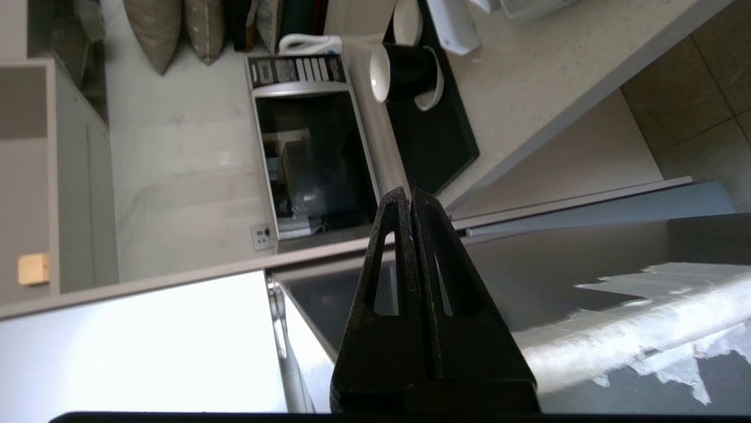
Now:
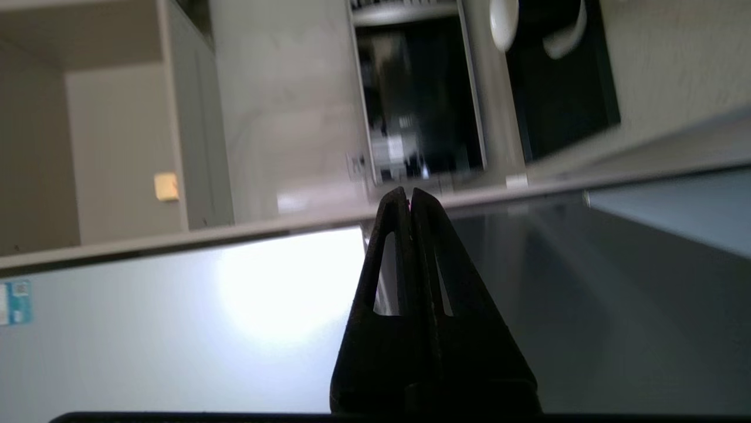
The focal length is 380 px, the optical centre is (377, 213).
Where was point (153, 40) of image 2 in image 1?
[35, 113]
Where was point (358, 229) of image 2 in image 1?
[262, 275]
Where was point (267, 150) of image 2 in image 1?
[163, 225]
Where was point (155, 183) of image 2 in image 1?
[19, 266]
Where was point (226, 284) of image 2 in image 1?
[105, 344]
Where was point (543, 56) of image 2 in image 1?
[416, 111]
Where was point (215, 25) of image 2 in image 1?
[111, 108]
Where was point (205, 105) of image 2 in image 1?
[93, 178]
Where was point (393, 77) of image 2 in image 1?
[294, 143]
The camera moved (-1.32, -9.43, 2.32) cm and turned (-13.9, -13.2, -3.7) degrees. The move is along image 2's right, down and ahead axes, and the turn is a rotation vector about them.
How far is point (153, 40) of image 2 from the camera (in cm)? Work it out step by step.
In image 1: (35, 113)
Lens distortion: small
Corrected for the turn = (35, 113) rotated by (13.9, 13.2, 3.7) degrees = (154, 13)
Shift in y = 13 − 40 = -27 px
Pixels from centre = 13 − 213 = -200 px
Depth = (focal length × move down − pixels from centre × move ahead) ÷ shift = (380 × (-9.43) − (-200) × 2.32) ÷ (-27) = (-3583.4 − (-464)) ÷ (-27) = -3119.4 ÷ (-27) = 115.5 cm
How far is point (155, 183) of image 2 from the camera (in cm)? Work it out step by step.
In image 1: (19, 266)
Lens distortion: small
Corrected for the turn = (19, 266) rotated by (13.9, 13.2, 3.7) degrees = (157, 155)
Shift in y = 155 − 183 = -28 px
Pixels from centre = 155 − 213 = -58 px
Depth = (focal length × move down − pixels from centre × move ahead) ÷ shift = (380 × (-9.43) − (-58) × 2.32) ÷ (-28) = (-3583.4 − (-134.56)) ÷ (-28) = -3448.84 ÷ (-28) = 123.2 cm
